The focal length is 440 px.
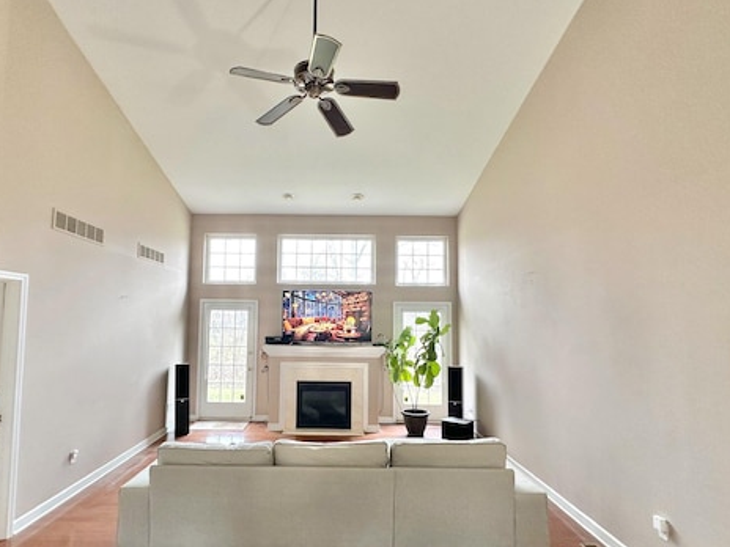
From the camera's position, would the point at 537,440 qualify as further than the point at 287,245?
No

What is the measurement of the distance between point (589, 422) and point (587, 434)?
0.11 meters

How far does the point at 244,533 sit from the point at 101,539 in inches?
44.7

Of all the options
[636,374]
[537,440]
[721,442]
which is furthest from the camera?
[537,440]

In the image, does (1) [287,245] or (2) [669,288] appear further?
(1) [287,245]

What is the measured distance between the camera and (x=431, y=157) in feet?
19.9

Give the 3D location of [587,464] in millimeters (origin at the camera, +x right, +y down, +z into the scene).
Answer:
(1709, 1497, 3520)

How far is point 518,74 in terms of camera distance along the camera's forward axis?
15.1ft

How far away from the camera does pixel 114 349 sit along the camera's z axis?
4.57 meters

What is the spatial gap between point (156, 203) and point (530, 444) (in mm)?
5471

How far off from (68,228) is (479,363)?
5.42m

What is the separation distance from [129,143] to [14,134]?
2053 millimetres

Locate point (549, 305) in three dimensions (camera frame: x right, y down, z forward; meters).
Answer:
(1.68, 0.31, 4.24)

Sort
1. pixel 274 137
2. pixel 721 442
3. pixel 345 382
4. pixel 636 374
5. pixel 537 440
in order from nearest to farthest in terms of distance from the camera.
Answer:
pixel 721 442
pixel 636 374
pixel 537 440
pixel 274 137
pixel 345 382

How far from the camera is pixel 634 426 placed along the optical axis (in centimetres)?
299

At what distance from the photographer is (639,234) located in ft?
9.86

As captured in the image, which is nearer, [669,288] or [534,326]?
[669,288]

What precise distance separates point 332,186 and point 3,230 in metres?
4.44

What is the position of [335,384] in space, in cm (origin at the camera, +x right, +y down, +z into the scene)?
(-49, 177, 691)

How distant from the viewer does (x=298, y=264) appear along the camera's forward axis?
7.88 meters

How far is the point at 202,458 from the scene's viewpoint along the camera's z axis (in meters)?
2.92

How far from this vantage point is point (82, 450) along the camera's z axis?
390cm

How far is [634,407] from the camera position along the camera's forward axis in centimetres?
299
